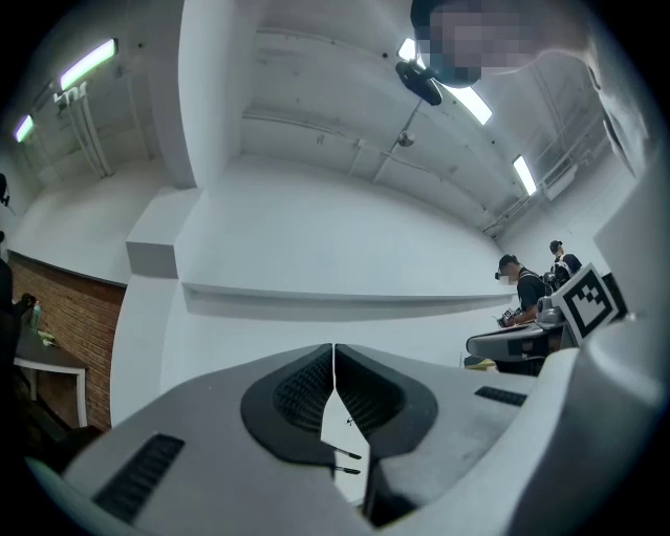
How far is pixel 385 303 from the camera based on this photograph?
1330 mm

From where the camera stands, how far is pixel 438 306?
5.038 ft

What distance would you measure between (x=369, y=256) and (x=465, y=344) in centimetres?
153.3

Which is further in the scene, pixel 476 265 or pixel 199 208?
pixel 476 265

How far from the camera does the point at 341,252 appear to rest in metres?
1.246

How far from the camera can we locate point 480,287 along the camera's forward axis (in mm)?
1792

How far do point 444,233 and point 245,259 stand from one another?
2544 millimetres

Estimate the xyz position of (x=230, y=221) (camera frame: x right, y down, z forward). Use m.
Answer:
(-0.793, -0.350, 1.047)

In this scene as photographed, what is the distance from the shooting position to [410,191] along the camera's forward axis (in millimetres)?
2268

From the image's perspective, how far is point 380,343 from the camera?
113.9cm

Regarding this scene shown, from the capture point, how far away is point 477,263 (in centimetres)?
211.1

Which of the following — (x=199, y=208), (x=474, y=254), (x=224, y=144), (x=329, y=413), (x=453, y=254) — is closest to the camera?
(x=329, y=413)

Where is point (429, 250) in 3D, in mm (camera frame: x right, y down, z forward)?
(1109, -209, 1705)

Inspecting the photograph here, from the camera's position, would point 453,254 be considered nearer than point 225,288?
No

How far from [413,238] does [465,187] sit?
6.977 feet

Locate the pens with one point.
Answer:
(349, 454)

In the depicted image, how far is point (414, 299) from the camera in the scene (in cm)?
137.5

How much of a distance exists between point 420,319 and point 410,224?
112.7cm
